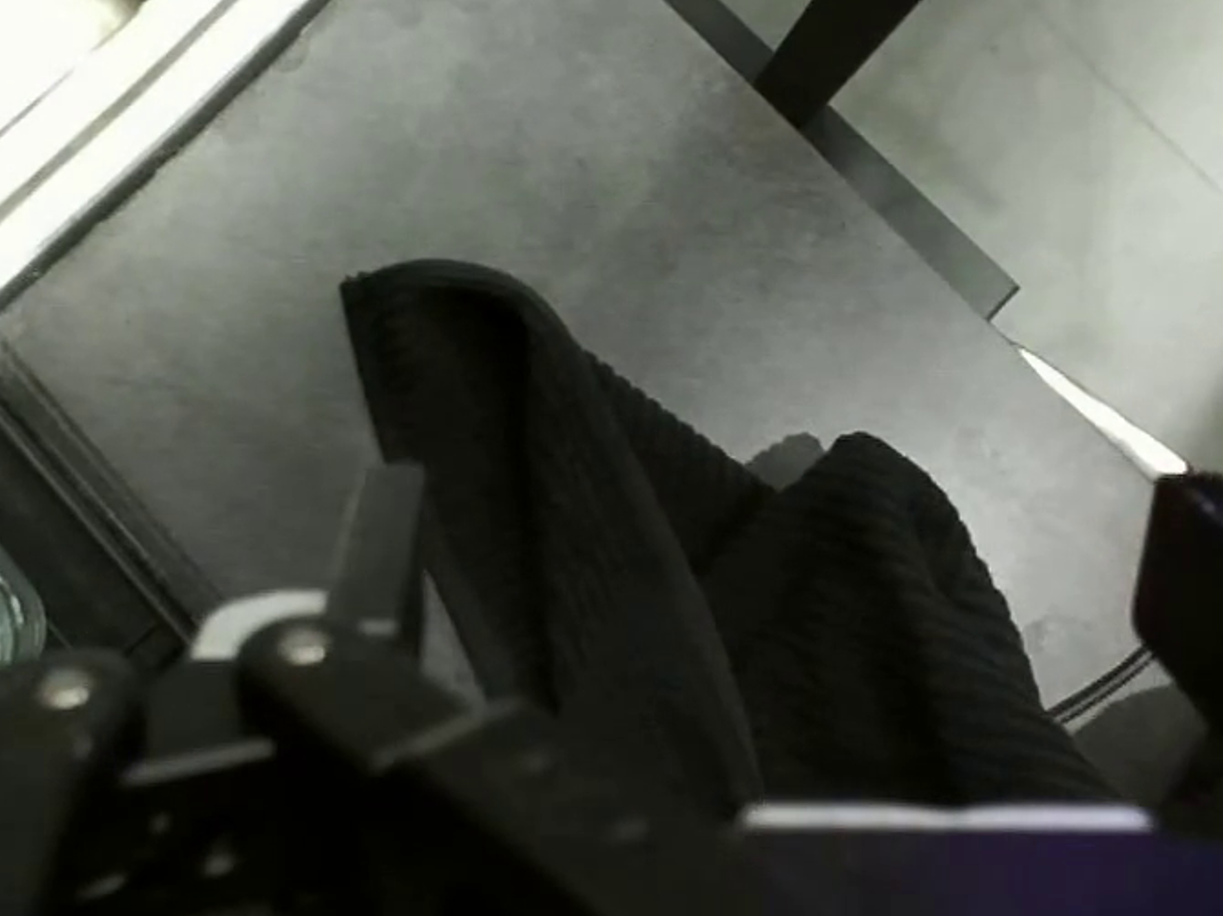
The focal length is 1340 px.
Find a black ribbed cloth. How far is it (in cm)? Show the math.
Location: (754, 632)
Edges: (379, 441), (1074, 747)
Size in pixels = √((1074 − 379)² + (747 − 441)²) = 759 px
Actual size ≈ 23.6 cm
Distance = focal length × actual size / size in pixels = 1340 × 23.6 / 759 = 41.7 cm
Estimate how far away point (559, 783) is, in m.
0.090
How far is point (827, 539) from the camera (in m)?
0.417
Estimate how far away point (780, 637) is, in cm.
42.3
